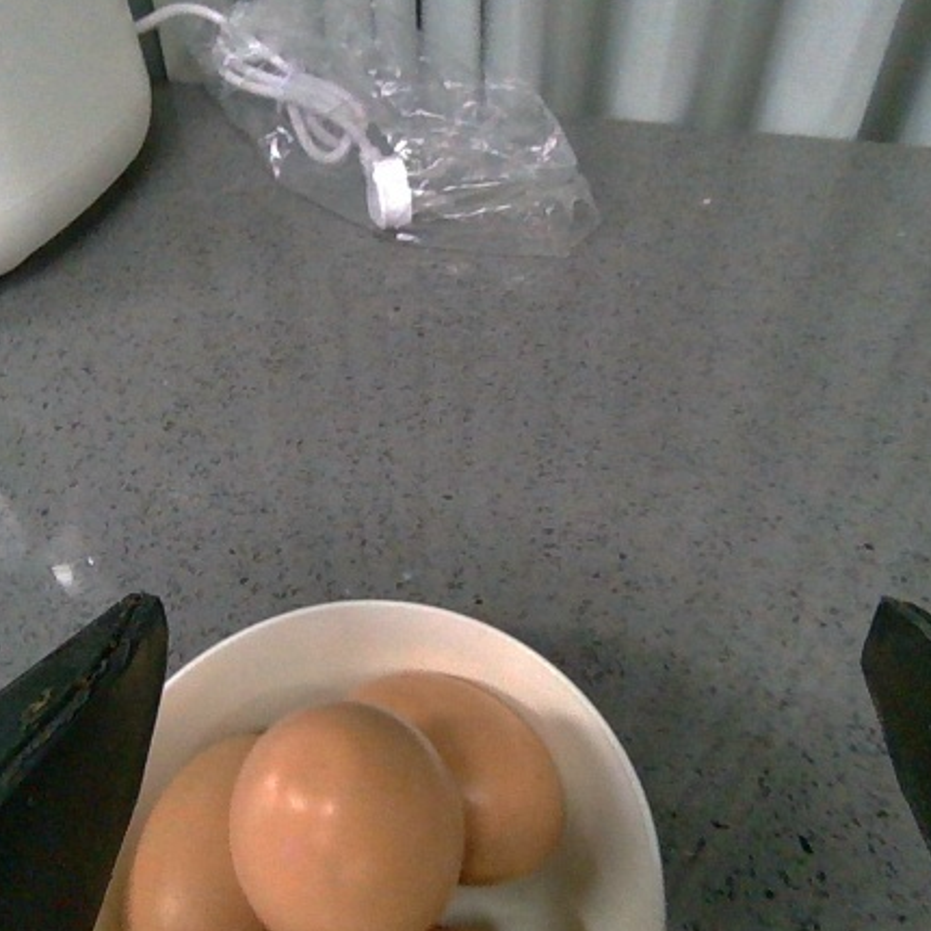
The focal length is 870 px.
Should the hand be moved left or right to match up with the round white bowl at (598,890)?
right

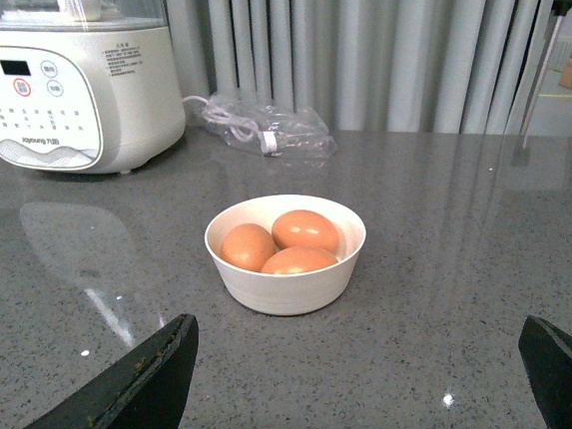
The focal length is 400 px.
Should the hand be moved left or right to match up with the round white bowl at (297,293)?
left

